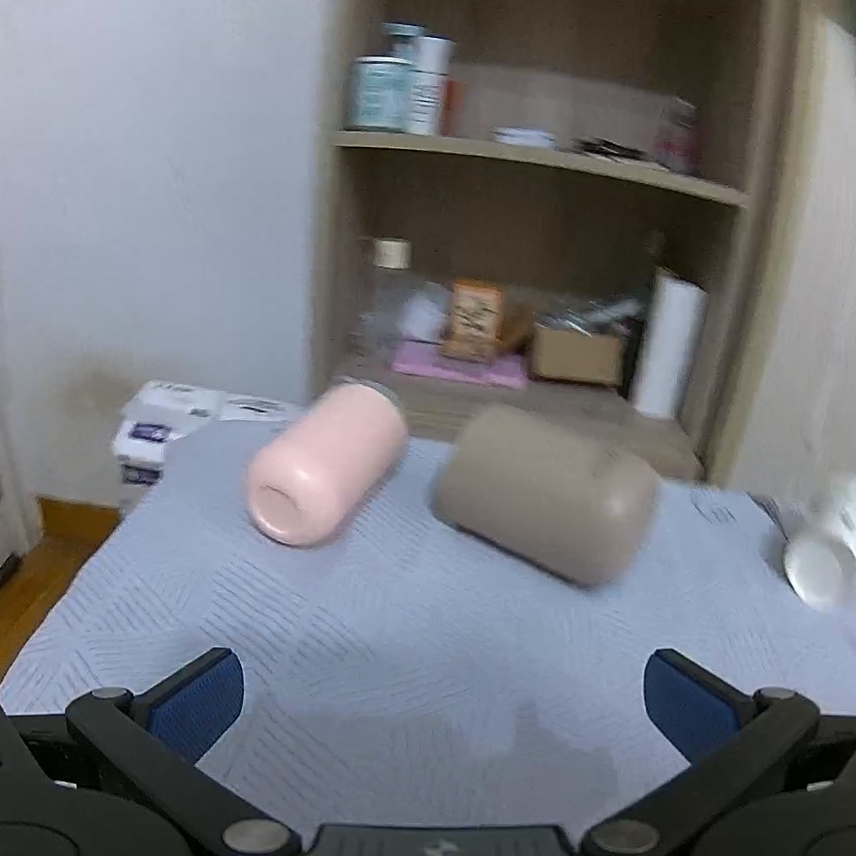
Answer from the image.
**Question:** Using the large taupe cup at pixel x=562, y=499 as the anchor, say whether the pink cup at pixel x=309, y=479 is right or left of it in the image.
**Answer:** left

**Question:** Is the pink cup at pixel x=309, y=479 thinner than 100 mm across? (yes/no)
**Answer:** yes

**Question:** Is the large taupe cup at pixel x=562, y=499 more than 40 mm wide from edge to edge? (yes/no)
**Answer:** yes

